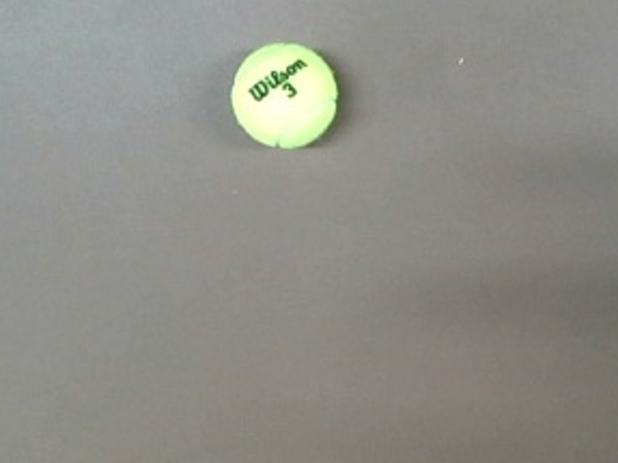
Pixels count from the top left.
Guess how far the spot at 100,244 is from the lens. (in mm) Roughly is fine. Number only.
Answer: 616
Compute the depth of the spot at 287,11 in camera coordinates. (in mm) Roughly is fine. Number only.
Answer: 579
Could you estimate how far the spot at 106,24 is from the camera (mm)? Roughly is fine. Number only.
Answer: 589
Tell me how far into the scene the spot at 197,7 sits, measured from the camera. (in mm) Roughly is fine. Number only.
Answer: 582
